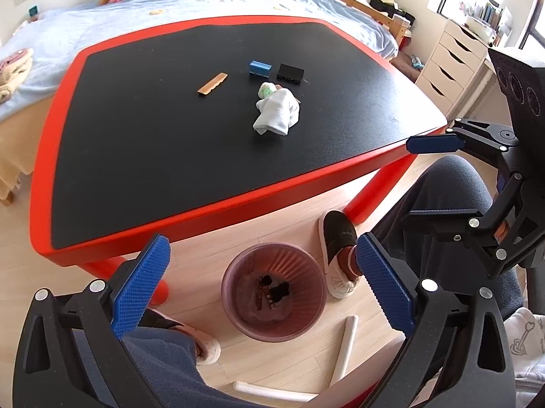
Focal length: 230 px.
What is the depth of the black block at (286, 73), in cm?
34.9
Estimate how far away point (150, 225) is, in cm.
19.0
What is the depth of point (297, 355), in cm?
48.4
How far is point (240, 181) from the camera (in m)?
0.228
